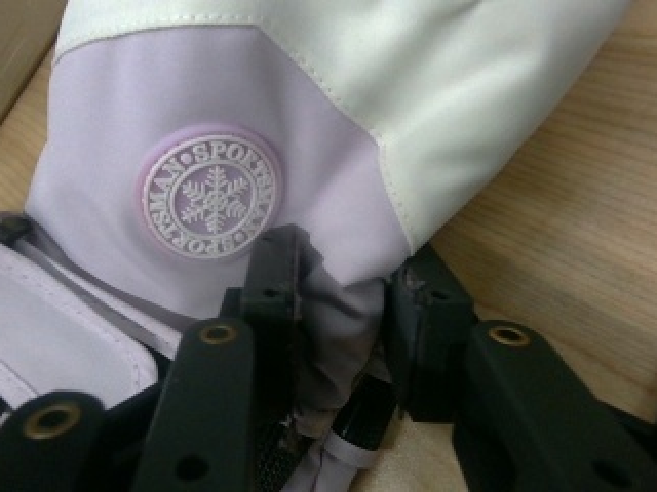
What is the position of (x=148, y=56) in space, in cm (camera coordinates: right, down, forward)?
(-3.2, -3.4, 7.7)

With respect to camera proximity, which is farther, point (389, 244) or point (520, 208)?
point (520, 208)

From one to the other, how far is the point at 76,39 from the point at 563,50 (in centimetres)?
8.6

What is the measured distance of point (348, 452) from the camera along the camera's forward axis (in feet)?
0.305

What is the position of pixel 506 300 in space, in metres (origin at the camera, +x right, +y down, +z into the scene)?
(0.043, 0.013, 0.113)

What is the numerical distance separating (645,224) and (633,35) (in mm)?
52

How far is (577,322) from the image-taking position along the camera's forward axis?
0.350 ft

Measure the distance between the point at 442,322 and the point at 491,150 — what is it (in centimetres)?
3.2

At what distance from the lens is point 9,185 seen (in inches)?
8.12

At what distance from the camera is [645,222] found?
10.8cm

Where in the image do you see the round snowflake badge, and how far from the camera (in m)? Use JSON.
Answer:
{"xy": [210, 195], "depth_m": 0.086}

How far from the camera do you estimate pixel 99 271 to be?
9.6cm

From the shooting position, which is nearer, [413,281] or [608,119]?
[413,281]

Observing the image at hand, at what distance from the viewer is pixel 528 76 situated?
8.8 cm

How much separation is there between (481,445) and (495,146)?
5.0cm

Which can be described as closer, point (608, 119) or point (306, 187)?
point (306, 187)

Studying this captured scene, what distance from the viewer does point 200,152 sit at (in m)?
0.082

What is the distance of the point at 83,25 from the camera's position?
77mm
